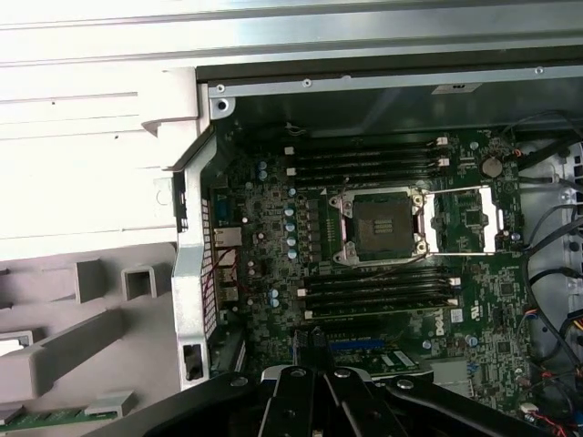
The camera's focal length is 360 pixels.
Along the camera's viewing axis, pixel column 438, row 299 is 35 centimetres out.
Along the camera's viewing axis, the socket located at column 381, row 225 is 36 centimetres out.
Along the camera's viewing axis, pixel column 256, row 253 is 35 centimetres out.
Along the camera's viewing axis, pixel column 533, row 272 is 37 centimetres out.
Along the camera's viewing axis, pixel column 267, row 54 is 38 centimetres out.
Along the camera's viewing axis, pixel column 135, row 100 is 37 centimetres out.
